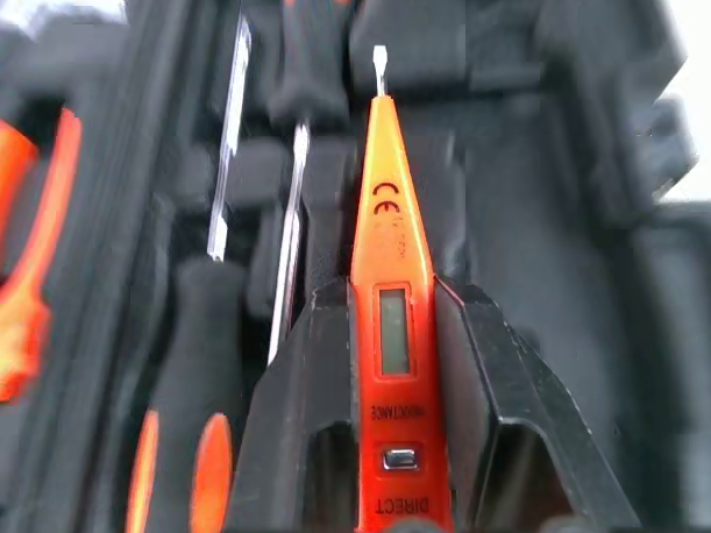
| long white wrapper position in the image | Can't see any long white wrapper |
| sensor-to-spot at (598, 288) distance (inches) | 4.4 |
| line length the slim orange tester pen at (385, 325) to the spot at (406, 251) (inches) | 0.6 |
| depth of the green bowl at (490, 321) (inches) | No green bowl in view |
